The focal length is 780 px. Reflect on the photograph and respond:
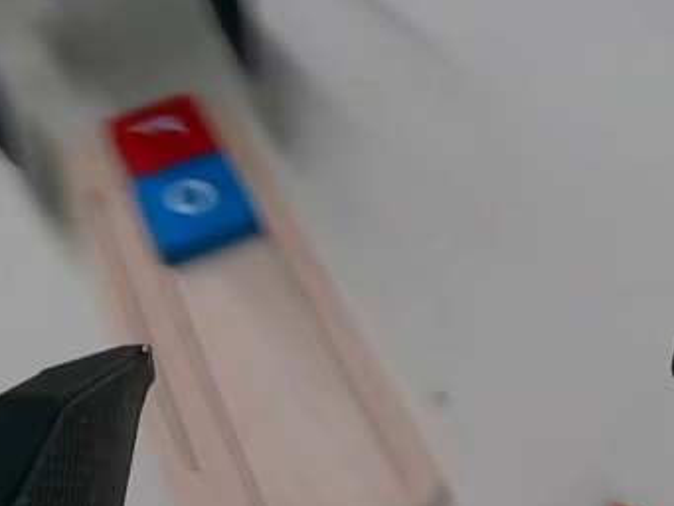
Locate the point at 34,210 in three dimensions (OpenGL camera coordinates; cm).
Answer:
(-10.0, 1.4, -25.8)

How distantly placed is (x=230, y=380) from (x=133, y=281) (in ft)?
0.155

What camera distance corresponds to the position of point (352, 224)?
25.1 cm

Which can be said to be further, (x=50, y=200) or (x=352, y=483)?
(x=50, y=200)

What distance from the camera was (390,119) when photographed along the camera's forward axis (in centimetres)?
28.1

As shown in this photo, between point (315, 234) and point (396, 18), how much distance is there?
0.387 ft

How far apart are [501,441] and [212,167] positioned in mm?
126

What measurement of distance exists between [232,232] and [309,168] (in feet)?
0.132

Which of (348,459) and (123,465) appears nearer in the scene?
(123,465)

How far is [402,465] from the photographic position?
0.652ft

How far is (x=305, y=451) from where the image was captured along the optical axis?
20.1 cm

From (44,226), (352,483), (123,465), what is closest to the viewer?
(123,465)

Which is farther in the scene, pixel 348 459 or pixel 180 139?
pixel 180 139

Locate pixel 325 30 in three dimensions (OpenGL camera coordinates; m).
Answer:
(-0.005, 0.088, -0.313)

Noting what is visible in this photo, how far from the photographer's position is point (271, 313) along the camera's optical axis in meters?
0.227

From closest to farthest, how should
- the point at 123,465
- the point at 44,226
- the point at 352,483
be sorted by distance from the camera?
the point at 123,465 < the point at 352,483 < the point at 44,226

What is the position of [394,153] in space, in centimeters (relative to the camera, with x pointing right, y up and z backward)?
(2.0, 3.4, -27.0)

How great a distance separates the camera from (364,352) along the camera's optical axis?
21.9cm

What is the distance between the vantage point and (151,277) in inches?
9.29

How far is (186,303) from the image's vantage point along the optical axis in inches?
9.03

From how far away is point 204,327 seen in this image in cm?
22.4

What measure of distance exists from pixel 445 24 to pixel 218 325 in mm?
164

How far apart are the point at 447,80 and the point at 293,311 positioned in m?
0.118
